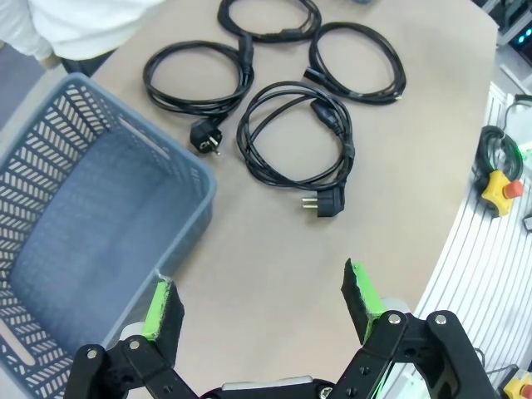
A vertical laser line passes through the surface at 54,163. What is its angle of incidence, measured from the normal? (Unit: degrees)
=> 88
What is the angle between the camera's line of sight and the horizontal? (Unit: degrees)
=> 76
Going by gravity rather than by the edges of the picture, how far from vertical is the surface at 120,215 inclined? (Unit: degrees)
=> 89
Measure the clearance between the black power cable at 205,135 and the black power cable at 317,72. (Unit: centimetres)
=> 7.5
